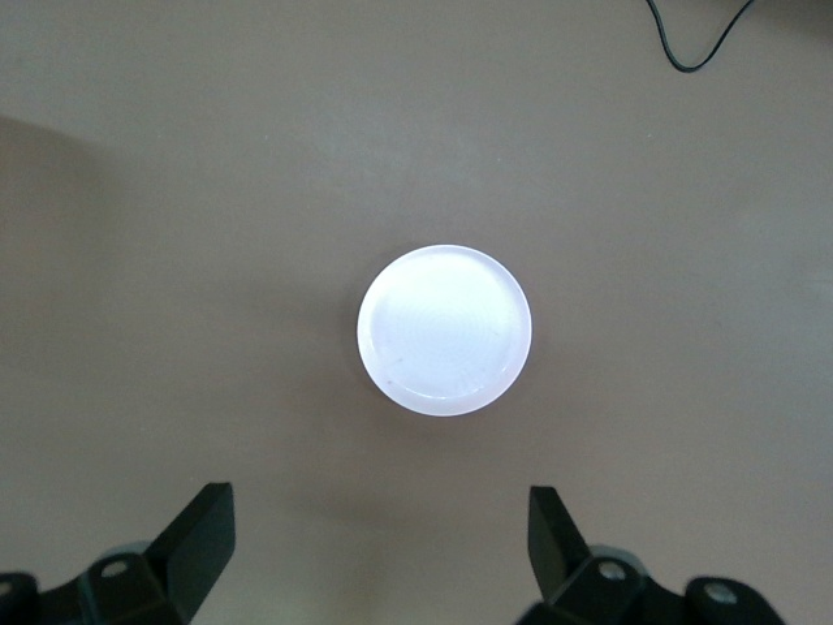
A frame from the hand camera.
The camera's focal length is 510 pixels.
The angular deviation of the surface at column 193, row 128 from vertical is 90°.
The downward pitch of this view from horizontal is 81°.
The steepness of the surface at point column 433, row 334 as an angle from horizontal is 1°.
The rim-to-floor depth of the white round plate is 1.2 cm.
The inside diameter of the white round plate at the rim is 17.2 cm.
